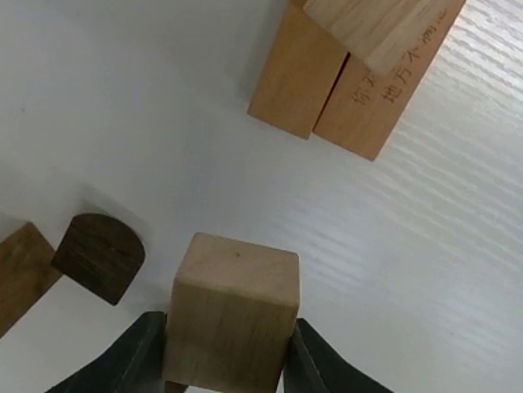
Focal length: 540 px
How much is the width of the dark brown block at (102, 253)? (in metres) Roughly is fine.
0.03 m
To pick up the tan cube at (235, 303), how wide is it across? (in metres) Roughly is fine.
0.03 m
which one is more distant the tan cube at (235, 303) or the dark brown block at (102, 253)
the dark brown block
